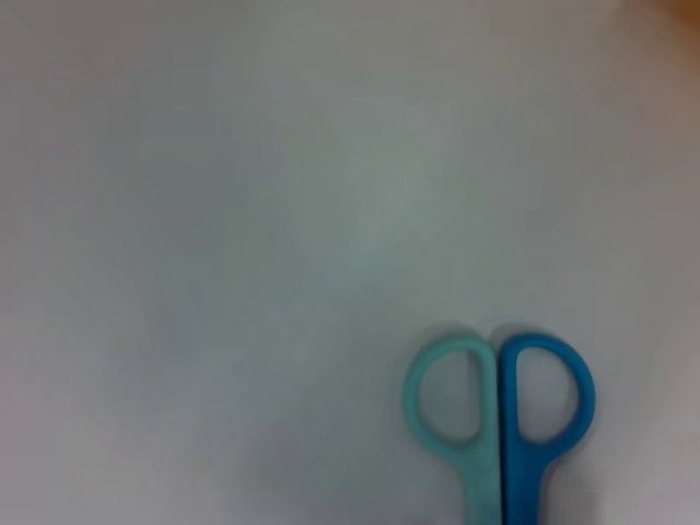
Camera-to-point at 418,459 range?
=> Roughly 7.4 inches
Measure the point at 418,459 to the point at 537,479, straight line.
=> Roughly 1.3 inches
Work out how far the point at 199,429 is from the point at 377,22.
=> Roughly 5.1 inches
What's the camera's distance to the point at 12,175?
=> Roughly 7.7 inches
